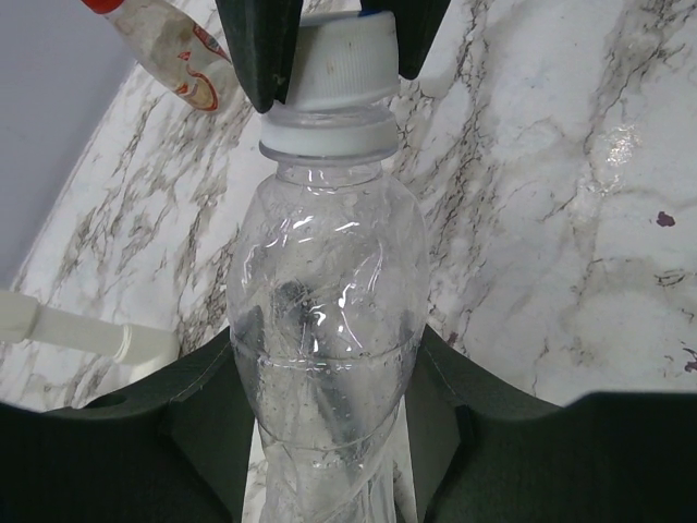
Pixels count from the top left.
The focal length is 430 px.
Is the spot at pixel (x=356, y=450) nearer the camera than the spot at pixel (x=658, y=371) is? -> yes
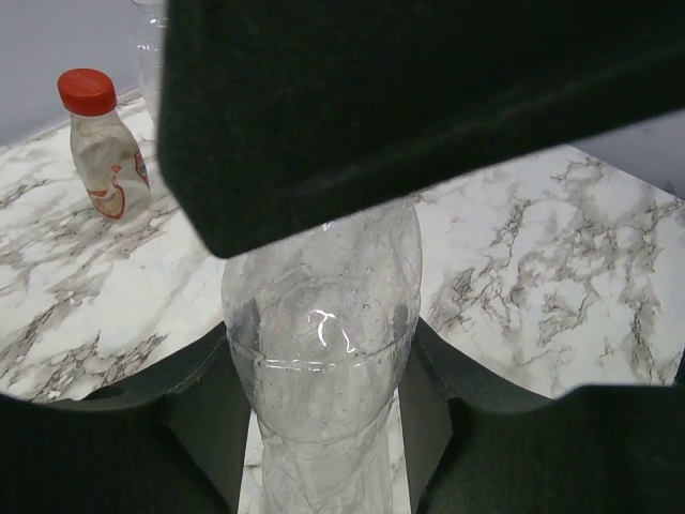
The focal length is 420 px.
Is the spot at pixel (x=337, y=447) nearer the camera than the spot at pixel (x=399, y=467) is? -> yes
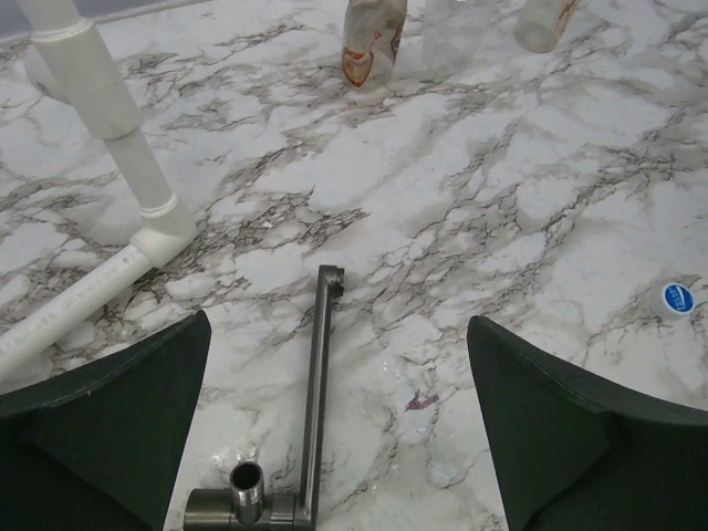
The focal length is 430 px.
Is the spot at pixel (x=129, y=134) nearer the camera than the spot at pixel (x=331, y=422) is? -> yes
